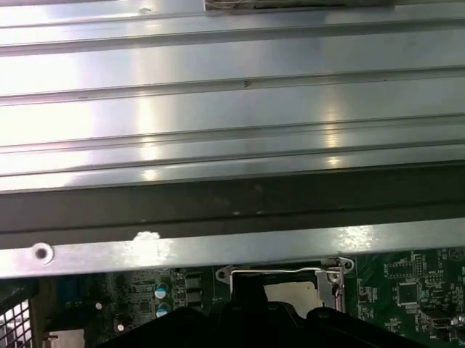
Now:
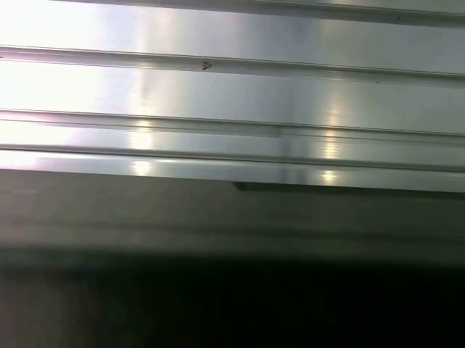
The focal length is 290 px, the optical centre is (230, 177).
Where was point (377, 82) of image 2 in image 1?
[384, 80]
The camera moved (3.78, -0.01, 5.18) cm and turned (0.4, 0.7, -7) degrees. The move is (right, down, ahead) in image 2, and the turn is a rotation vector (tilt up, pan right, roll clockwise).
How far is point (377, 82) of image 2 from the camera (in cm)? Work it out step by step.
In image 1: (384, 80)
Lens distortion: small
Corrected for the turn = (384, 80) rotated by (-0.4, -0.7, 7) degrees = (390, 102)
Disparity in y = 102 - 82 = 20 px
Pixels from centre = 102 - 177 = -75 px
Depth = (focal length × move down - pixels from centre × move ahead) / disparity = (290 × (-0.01) - (-75) × 5.18) / 20 = (-2.9 - (-388.5)) / 20 = 385.6 / 20 = 19.3 cm
